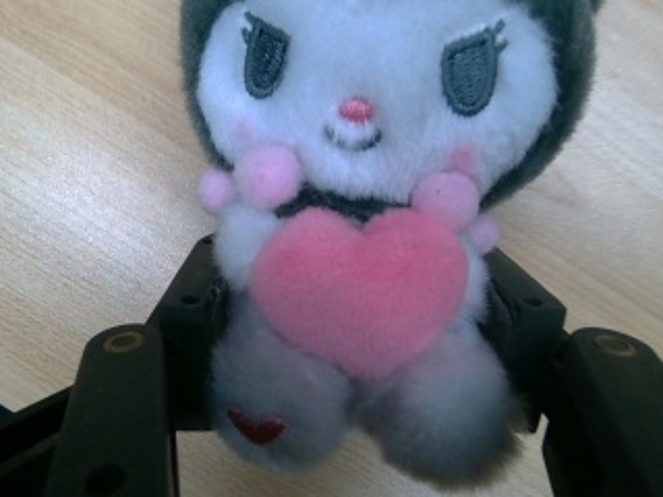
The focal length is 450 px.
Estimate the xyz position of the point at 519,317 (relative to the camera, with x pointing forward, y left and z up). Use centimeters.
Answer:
(7.2, -2.9, -1.1)

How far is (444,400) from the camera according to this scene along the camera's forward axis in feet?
0.203

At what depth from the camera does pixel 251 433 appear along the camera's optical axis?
6.6cm

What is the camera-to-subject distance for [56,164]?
119 millimetres

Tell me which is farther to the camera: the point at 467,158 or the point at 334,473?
the point at 334,473

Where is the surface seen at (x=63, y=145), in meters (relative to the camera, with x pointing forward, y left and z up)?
(0.119, 0.074, 0.028)

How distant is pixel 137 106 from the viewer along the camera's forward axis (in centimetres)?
11.8

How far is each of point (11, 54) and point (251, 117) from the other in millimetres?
98

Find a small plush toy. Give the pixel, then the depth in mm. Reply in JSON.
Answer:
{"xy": [363, 156], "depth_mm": 63}

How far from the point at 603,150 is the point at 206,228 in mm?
107

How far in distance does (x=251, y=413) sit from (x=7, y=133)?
110mm

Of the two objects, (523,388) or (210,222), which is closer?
(523,388)

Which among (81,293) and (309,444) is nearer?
(309,444)

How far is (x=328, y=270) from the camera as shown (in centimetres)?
6.1

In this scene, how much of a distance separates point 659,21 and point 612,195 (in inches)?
1.75

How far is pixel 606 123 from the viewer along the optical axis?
120 millimetres

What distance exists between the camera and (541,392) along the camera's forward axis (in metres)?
0.077

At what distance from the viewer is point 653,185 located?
12.1cm
